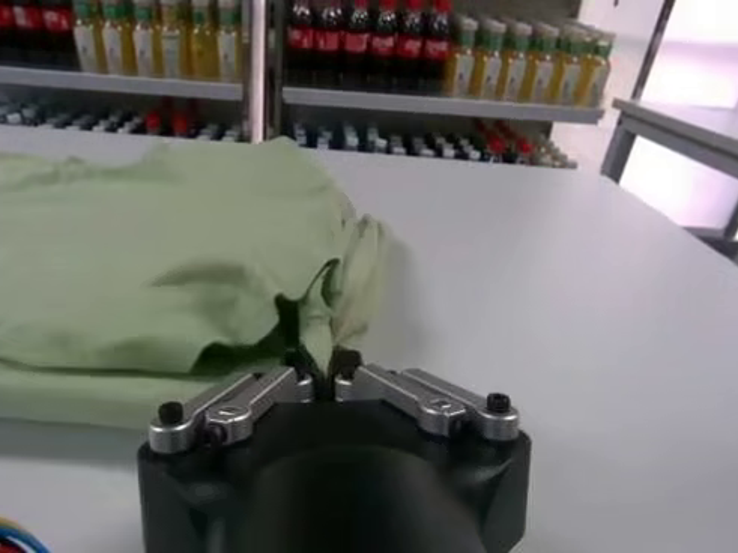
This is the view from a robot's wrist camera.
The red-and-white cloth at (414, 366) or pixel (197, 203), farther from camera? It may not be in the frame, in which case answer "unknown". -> unknown
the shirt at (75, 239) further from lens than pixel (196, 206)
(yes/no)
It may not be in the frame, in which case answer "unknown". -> no
